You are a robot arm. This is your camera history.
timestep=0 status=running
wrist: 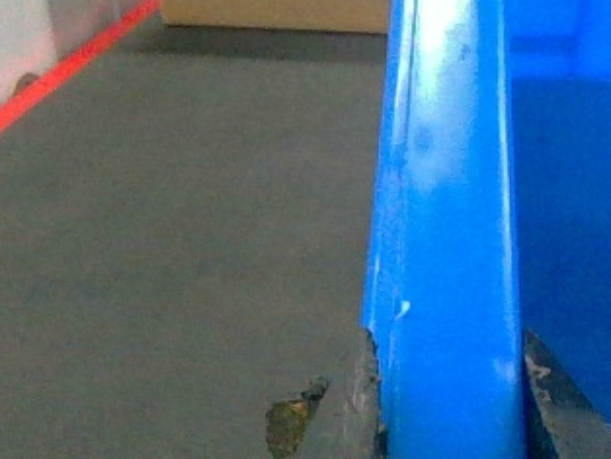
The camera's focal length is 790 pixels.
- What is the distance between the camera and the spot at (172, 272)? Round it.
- The camera is 26 inches from the spot at (172, 272).
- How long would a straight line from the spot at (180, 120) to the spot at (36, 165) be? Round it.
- Estimated: 7 inches.
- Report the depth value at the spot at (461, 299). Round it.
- The depth is 4 inches.
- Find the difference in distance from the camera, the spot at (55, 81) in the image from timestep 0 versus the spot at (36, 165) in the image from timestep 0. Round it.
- Just about 9 inches.
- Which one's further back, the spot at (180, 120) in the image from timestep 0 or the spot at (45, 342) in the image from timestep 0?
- I'd go with the spot at (180, 120) in the image from timestep 0.
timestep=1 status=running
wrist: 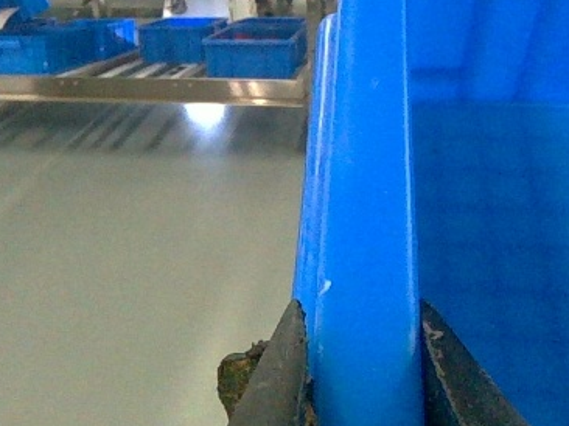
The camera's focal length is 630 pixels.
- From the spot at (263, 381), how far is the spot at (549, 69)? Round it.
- Somewhere around 10 inches.
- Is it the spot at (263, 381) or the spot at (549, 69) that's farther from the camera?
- The spot at (549, 69), I'd say.
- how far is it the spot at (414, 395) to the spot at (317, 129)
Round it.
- It comes to 3 inches.
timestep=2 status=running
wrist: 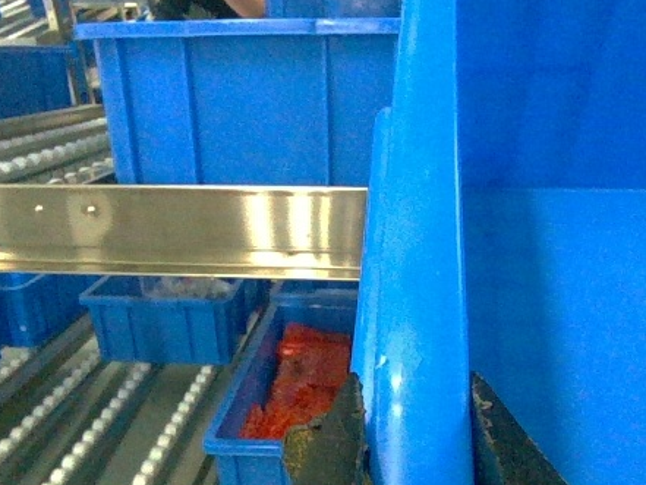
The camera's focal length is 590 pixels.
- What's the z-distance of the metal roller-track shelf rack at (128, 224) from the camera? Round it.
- It's 23 inches away.
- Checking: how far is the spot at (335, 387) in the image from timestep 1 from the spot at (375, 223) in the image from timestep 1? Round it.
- 1 inch or so.
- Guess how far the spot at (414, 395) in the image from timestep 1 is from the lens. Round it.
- It's about 3 inches away.
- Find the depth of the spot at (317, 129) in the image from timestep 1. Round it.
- Roughly 6 inches.
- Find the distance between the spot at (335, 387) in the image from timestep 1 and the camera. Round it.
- It's 3 inches away.
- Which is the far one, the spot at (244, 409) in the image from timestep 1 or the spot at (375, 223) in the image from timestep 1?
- Probably the spot at (375, 223) in the image from timestep 1.
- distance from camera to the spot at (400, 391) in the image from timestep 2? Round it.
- It's roughly 4 inches from the lens.
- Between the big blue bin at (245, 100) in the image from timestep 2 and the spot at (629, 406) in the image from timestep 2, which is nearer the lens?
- The spot at (629, 406) in the image from timestep 2 is nearer.
